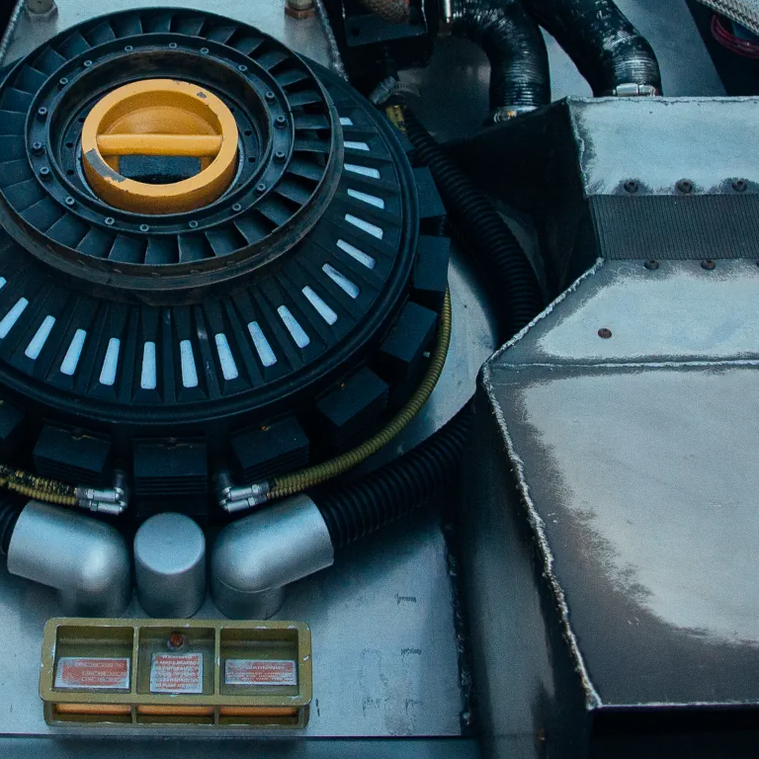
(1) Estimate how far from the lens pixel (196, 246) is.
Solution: 1.28 m.
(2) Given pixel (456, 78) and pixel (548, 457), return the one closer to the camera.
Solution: Pixel (548, 457).
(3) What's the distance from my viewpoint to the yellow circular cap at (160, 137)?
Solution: 1.34 m.
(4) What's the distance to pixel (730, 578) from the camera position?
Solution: 1.10 m.
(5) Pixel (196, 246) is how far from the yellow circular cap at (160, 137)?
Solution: 0.10 m.
